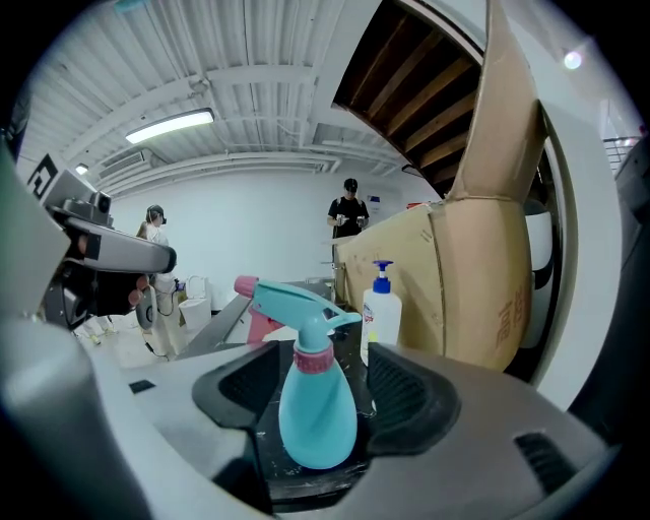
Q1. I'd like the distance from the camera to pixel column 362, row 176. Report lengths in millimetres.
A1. 2823 millimetres

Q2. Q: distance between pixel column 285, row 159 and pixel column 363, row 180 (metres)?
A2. 1.582 metres

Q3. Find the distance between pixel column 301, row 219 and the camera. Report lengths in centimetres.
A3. 251.4 centimetres

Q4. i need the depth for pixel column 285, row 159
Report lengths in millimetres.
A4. 2052 millimetres

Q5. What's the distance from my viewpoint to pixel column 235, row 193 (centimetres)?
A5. 215.5 centimetres

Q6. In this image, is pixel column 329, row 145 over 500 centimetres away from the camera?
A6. nope

